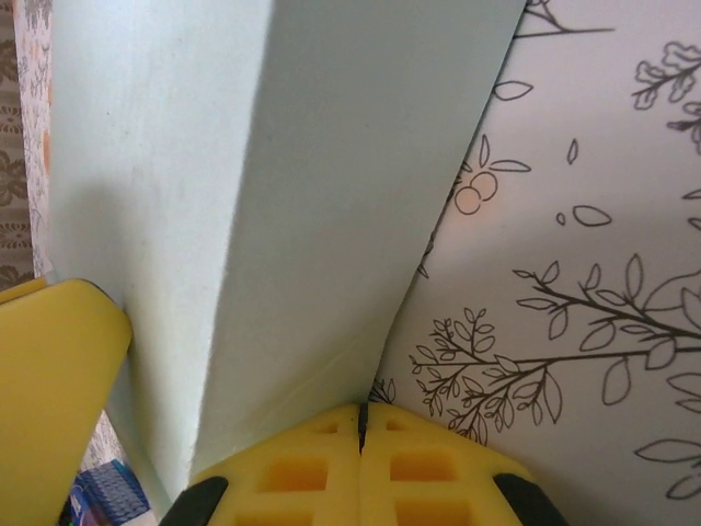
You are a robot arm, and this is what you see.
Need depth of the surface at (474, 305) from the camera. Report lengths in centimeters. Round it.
Roughly 8 cm
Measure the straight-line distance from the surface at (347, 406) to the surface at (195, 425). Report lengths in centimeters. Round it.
Roughly 3 cm
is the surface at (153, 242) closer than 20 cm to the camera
Yep
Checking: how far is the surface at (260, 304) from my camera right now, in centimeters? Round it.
Roughly 7 cm
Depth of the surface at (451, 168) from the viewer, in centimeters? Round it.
Roughly 7 cm
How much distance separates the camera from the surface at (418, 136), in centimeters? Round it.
Roughly 7 cm
